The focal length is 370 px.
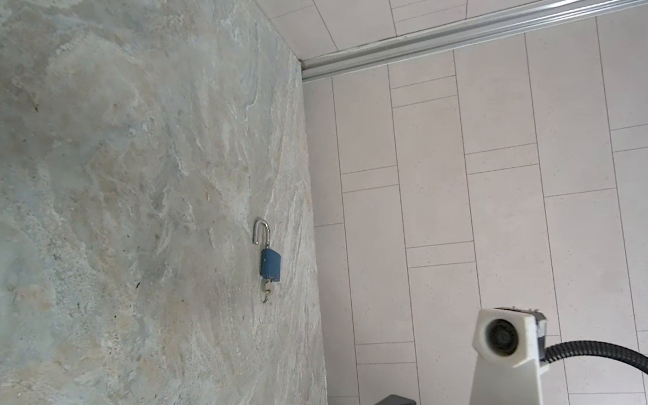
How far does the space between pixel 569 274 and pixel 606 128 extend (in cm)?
25.4

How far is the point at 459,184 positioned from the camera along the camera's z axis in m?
0.723

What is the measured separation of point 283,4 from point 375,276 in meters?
0.496

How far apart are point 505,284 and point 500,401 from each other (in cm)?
50.3

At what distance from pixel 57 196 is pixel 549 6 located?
0.797 m

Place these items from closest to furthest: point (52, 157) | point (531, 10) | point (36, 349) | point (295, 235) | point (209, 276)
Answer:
point (36, 349), point (52, 157), point (209, 276), point (295, 235), point (531, 10)

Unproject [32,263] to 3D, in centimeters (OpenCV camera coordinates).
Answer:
(-17.4, 3.5, 23.2)

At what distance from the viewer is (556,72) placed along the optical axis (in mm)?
689

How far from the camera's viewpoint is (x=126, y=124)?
31.8 centimetres

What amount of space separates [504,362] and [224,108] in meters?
0.394

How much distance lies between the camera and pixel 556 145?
0.675 metres

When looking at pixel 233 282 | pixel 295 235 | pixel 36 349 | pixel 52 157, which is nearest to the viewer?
pixel 36 349

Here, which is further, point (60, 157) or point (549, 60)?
point (549, 60)

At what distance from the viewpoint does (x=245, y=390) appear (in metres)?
0.422

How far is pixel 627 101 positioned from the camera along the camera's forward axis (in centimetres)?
64.7

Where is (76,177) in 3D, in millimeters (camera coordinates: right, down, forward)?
(-170, -15, 269)

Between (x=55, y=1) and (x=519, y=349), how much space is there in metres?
0.376

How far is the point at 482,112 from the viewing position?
0.725m

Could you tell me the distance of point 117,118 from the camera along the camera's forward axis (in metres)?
0.312

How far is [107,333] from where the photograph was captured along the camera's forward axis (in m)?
0.271

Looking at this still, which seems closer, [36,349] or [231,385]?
[36,349]

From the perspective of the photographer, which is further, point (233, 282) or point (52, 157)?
point (233, 282)

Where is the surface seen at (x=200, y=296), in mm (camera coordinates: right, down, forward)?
(-123, 89, 374)
